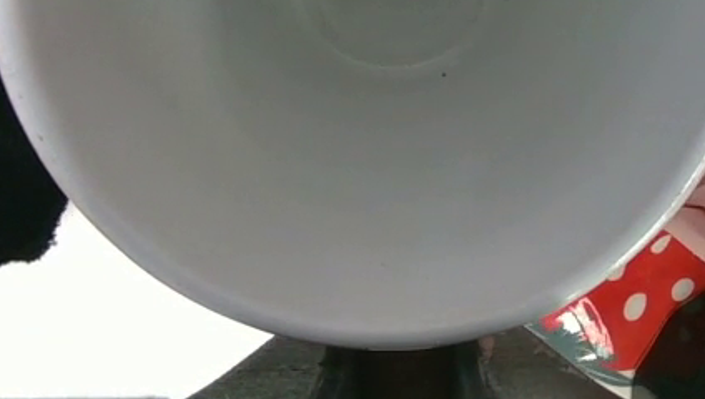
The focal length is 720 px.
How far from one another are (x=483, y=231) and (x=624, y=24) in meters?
0.034

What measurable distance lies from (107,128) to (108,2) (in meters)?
0.016

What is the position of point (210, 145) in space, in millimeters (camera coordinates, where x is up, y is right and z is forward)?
(8, -19, 101)

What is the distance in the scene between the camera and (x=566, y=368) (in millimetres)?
86

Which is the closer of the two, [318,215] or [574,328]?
[318,215]

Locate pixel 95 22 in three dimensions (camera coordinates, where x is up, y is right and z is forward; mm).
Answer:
(21, -30, 86)

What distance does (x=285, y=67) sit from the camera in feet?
0.410

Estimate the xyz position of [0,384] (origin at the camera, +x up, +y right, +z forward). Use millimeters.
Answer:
(-57, -107, 232)

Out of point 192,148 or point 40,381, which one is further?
point 40,381

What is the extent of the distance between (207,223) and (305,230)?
1.4cm

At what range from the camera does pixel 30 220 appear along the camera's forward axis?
7.61 inches

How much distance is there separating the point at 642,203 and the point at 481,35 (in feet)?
0.195

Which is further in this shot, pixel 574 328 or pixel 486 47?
pixel 574 328

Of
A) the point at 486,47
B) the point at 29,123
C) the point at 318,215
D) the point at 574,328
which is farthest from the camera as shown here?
the point at 574,328

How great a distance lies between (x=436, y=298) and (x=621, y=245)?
0.89 inches

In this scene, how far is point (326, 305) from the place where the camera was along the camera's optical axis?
0.284 ft

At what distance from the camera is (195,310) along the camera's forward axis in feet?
0.734

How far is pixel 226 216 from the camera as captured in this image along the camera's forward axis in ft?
0.307

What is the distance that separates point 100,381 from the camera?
0.232 meters

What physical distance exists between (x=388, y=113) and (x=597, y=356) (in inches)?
5.74

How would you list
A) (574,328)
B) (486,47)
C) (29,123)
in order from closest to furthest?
(29,123), (486,47), (574,328)

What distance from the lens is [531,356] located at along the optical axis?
3.53 inches

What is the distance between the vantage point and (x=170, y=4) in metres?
0.101
